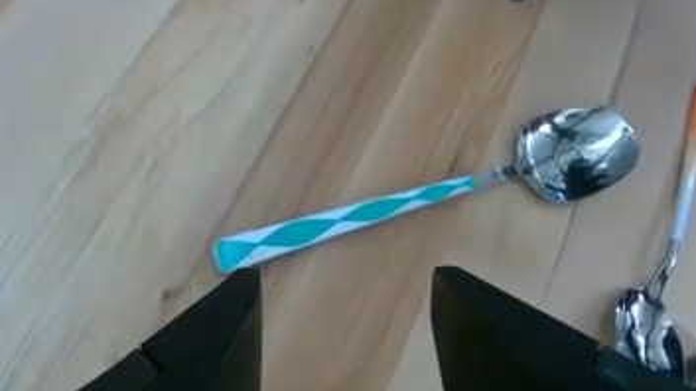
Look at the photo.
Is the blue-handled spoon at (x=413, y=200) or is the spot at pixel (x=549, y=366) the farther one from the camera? the blue-handled spoon at (x=413, y=200)
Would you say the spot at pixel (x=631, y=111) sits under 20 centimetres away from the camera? no
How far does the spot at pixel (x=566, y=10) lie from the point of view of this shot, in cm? 30.0 centimetres
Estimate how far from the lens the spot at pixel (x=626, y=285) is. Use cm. 26.7 centimetres
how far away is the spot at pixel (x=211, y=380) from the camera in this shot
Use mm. 66 millimetres
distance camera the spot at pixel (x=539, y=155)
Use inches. 10.3 inches
